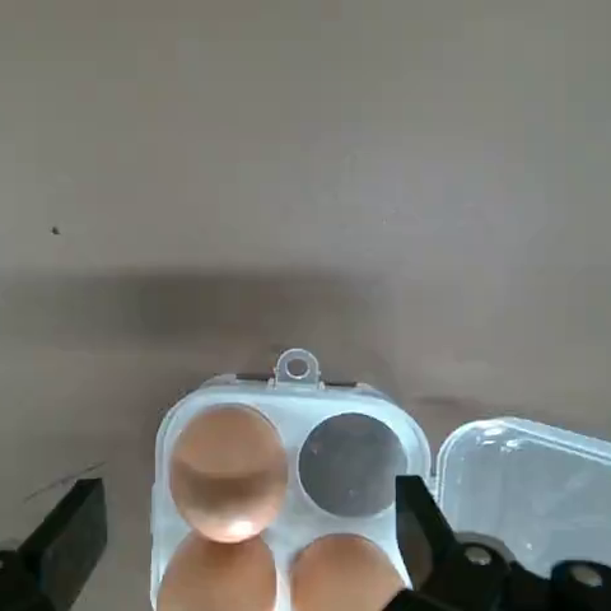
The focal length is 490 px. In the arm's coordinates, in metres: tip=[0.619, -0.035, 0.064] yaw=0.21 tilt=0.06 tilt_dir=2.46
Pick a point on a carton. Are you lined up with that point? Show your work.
Carton: at (294, 381)
Going straight down, the gripper lands at: (258, 461)
Error right in the picture ≈ 0.012 m
Error up in the picture ≈ 0.024 m
Picture right, in the arm's axes = (cos(yaw), sin(yaw)) = (cos(0.21), sin(0.21)) = (0.978, 0.208)
Picture up, in the arm's axes = (-sin(yaw), cos(yaw)) = (-0.208, 0.978)
Move = error right × picture right + error up × picture up = 0.012 × (0.978, 0.208) + 0.024 × (-0.208, 0.978) = (0.007, 0.026) m
New position = tip + move = (0.619, -0.035) + (0.007, 0.026) = (0.626, -0.009) m
Distance to move = √(0.007² + 0.026²) = 0.027 m
Lined up (within 0.02 m)? 0.027 ≥ 0.02, so no
